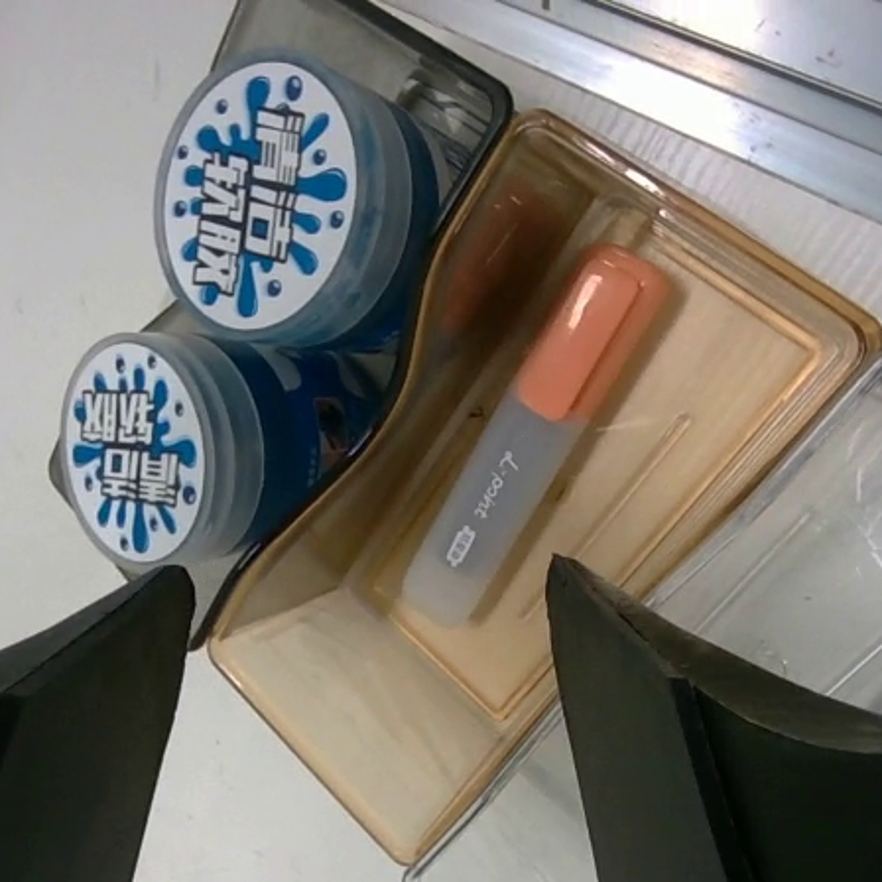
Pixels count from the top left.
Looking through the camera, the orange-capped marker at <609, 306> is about 18.7 cm away.
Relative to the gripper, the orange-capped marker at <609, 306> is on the right.
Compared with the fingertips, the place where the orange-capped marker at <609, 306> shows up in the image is higher.
